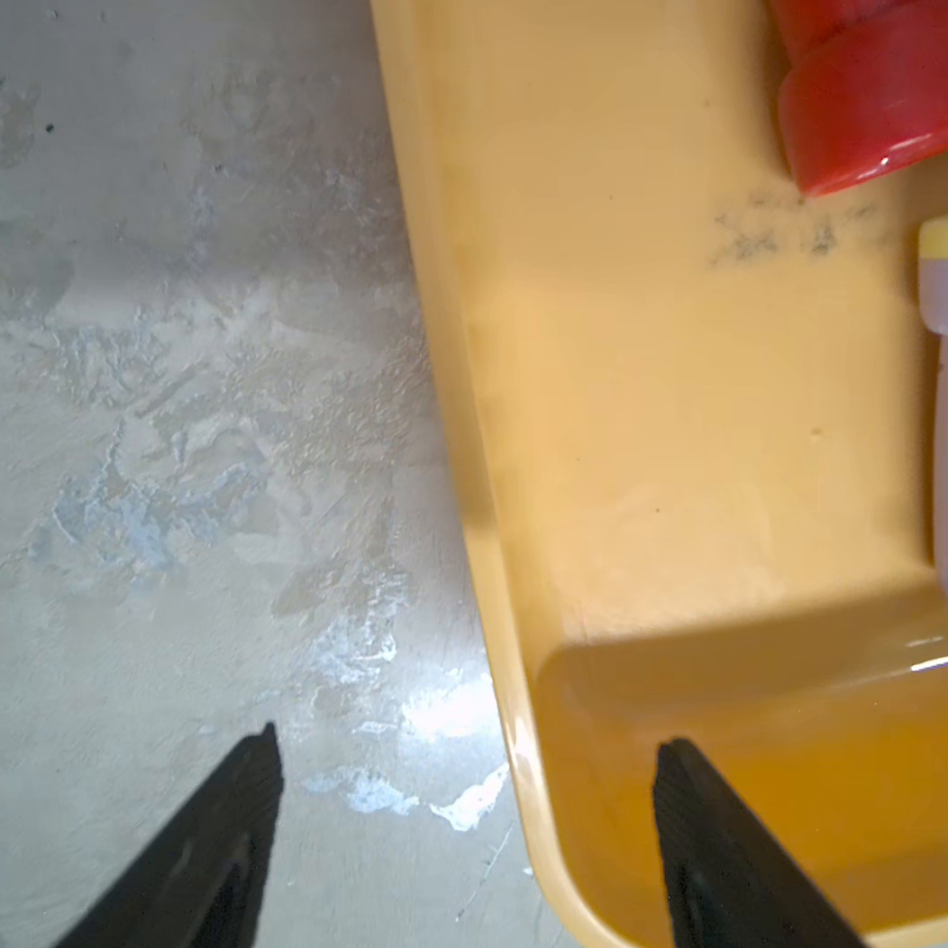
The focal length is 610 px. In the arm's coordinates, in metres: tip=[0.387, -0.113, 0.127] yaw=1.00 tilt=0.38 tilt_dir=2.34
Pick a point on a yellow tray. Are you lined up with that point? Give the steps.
Yellow tray: pixel (678, 343)
Where the gripper would land: (447, 559)
Gap right in the picture ~ 0.076 m
Gap up in the picture ~ 0.067 m
Picture right, in the arm's axes = (cos(yaw), sin(yaw)) = (cos(1.00), sin(1.00)) = (0.540, 0.841)
Picture up, in the arm's axes = (-sin(yaw), cos(yaw)) = (-0.841, 0.540)
Move = gap right * picture right + gap up * picture up = 0.076 * (0.540, 0.841) + 0.067 * (-0.841, 0.540) = (-0.015, 0.100) m
Goal = tip + move = (0.387, -0.113) + (-0.015, 0.100) = (0.372, -0.013) m
Length of the move = sqrt((-0.015)**2 + 0.100**2) = 0.101 m
Lined up (within 0.02 m)? 0.101 >= 0.02, so no
